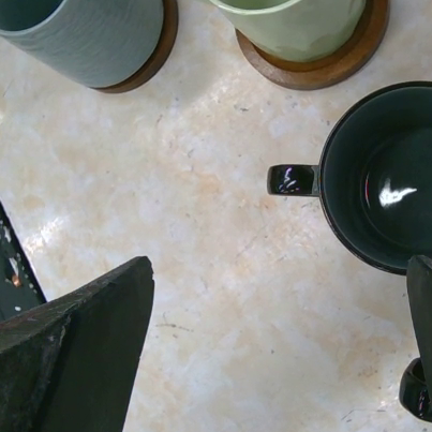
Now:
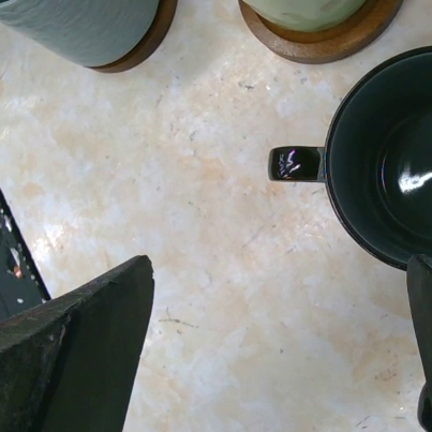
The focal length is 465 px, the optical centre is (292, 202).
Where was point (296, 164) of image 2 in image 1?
[292, 180]
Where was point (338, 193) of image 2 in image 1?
[330, 206]
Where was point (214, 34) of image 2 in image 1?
[212, 61]
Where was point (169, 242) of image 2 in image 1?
[167, 252]
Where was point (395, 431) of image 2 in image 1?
[376, 423]
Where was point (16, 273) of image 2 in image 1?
[14, 282]
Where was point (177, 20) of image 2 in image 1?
[177, 47]
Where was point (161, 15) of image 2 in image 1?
[163, 42]
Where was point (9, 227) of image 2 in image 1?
[8, 238]
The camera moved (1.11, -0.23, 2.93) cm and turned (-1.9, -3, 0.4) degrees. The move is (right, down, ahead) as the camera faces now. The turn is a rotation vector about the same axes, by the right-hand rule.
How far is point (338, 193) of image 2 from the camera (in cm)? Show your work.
In image 1: (330, 206)
Lens distortion: small
With the camera's turn undone = (330, 206) rotated by (1.9, 3, -0.4) degrees = (355, 190)
Shift in x = 355 - 338 = 17 px
Pixels from centre = 355 - 292 = 63 px
Depth = (focal length * move right - pixels from centre * move ahead) / shift = (465 * 1.11 - 63 * 2.93) / 17 = (516.15 - 184.59) / 17 = 331.56 / 17 = 19.5 cm
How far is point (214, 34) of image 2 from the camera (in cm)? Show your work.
In image 1: (212, 61)
Lens distortion: small
With the camera's turn undone = (212, 61) rotated by (1.9, 3, -0.4) degrees = (235, 46)
Shift in x = 235 - 214 = 21 px
Pixels from centre = 235 - 292 = -57 px
Depth = (focal length * move right - pixels from centre * move ahead) / shift = (465 * 1.11 - (-57) * 2.93) / 21 = (516.15 - (-167.01)) / 21 = 683.16 / 21 = 32.5 cm
